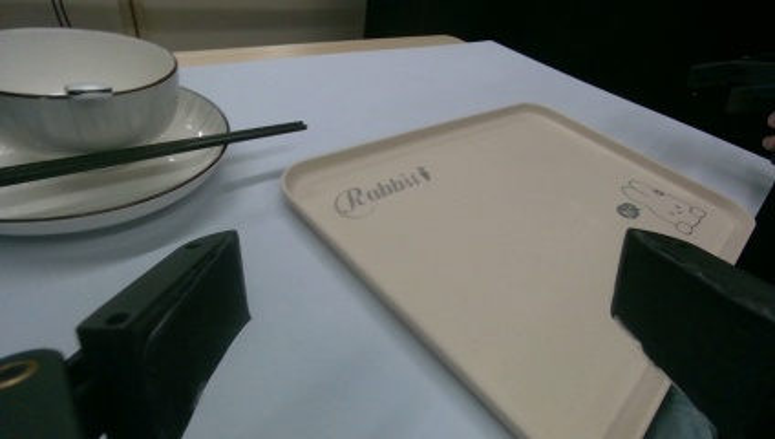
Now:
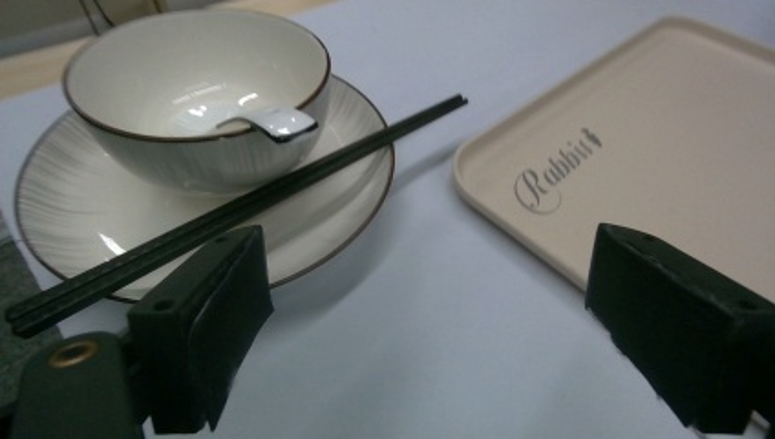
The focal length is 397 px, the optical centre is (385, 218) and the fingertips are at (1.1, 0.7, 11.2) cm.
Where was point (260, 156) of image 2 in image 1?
[84, 123]
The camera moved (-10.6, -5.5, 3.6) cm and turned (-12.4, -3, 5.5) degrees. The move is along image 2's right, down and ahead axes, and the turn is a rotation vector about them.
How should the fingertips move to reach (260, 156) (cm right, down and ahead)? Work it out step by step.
In image 1: (84, 123)
Lens distortion: small
Corrected for the turn = (84, 123) rotated by (12.4, 3, -5.5) degrees = (84, 62)
Shift in x = 84 - 260 = -176 px
Pixels from centre = 84 - 385 = -301 px
Depth = (focal length * move right - pixels from centre * move ahead) / shift = (397 * (-10.6) - (-301) * 3.6) / (-176) = (-4208.2 - (-1083.6)) / (-176) = -3124.6 / (-176) = 17.8 cm
Right of the camera = (x - centre x) * depth / focal length = (260 - 385) * 17.8 / 397 = -5.6 cm
Down from the camera = (y - centre y) * depth / focal length = (156 - 218) * 17.8 / 397 = -2.8 cm
From the fingertips = (right, down, depth) - fingertips = (-5.6, -2.8, 17.8) - (1.1, 0.7, 11.2) = (-6.7, -3.5, 6.6) cm
Would closing now pinch that exact spot? no
